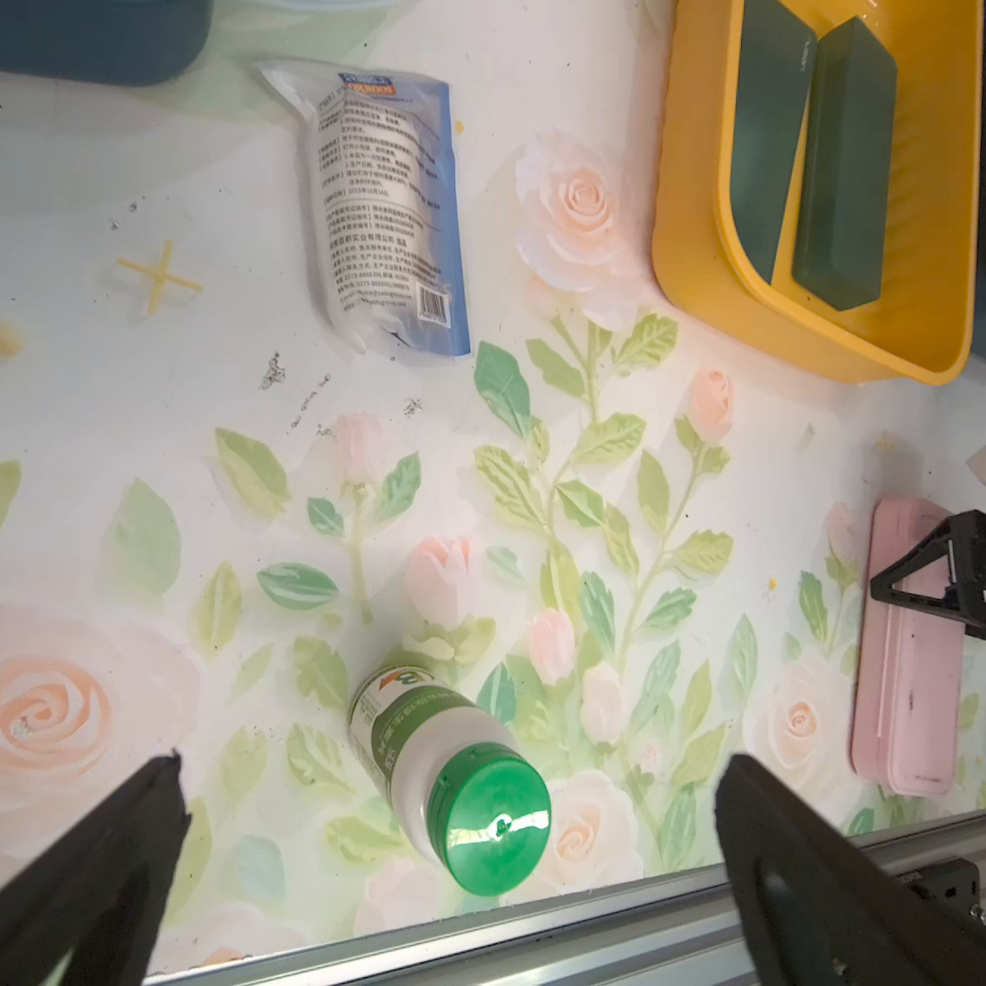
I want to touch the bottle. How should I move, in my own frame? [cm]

0.3 cm to the right, 7.3 cm down and 5.1 cm forward

